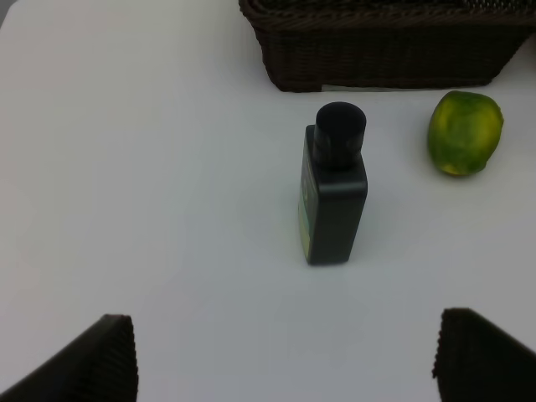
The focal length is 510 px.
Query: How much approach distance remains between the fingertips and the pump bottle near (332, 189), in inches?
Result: ~8.2 inches
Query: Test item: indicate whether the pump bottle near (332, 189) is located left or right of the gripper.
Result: right
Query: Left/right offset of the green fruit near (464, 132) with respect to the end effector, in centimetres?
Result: right 16.1 centimetres
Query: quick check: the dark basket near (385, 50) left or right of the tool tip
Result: right
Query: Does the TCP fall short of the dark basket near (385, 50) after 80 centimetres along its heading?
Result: no
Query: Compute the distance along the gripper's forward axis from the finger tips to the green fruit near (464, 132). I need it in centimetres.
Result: ~32.0 centimetres
